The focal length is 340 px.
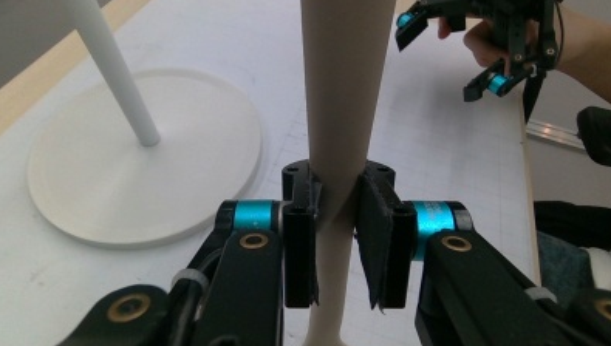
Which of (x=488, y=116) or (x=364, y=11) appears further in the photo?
(x=488, y=116)

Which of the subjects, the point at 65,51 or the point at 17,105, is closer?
the point at 17,105

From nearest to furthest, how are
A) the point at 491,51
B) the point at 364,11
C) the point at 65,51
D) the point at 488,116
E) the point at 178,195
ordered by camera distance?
the point at 364,11, the point at 178,195, the point at 491,51, the point at 488,116, the point at 65,51

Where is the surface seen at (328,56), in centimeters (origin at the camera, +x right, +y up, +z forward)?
(0.5, 2.4, 6.9)

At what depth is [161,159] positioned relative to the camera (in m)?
0.304

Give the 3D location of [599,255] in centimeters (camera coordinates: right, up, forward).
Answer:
(36.8, -10.4, 41.9)

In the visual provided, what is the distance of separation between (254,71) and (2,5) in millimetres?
1717

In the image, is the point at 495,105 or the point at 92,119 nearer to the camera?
the point at 92,119

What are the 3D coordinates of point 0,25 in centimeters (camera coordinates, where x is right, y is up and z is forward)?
(-124.2, 60.2, 135.4)

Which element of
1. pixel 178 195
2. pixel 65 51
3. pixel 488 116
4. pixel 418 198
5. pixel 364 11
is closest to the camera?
pixel 364 11

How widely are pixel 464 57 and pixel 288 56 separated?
0.761ft

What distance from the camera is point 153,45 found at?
414 mm

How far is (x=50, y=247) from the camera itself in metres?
0.263

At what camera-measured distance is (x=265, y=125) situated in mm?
354

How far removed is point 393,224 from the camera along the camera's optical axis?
0.074 m

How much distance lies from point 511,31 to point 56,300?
42.8 centimetres

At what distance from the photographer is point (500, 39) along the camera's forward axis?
33.1 centimetres

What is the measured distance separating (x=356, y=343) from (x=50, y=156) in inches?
11.98

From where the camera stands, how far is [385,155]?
13.48 inches

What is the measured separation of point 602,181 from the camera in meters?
1.075

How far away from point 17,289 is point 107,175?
0.341ft

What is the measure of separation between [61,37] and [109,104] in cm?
136.0

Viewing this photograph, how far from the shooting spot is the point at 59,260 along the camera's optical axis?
0.259m
